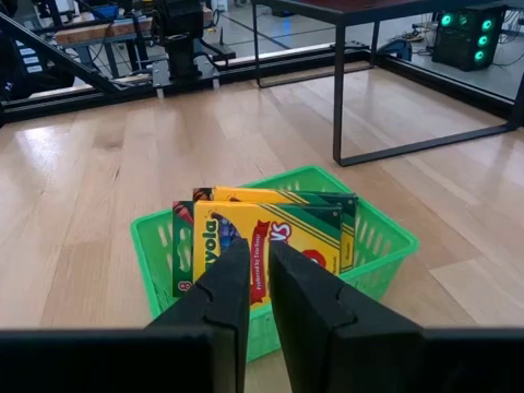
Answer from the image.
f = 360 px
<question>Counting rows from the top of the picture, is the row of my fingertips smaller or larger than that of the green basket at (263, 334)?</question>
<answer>Smaller</answer>
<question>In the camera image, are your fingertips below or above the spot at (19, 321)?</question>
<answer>Above</answer>
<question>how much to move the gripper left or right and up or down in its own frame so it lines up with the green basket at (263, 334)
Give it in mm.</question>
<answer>right 9, down 89</answer>
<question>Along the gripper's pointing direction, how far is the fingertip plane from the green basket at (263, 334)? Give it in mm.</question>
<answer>65</answer>
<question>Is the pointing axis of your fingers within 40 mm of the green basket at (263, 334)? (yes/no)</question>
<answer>No</answer>
